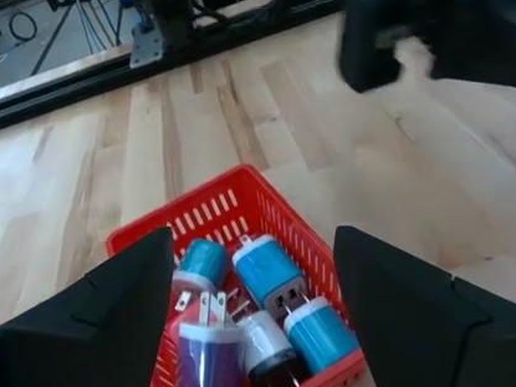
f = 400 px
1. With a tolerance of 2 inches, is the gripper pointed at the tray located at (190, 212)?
Nope.
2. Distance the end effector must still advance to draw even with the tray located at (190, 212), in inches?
6.4 inches.
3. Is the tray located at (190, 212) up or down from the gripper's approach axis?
Down.
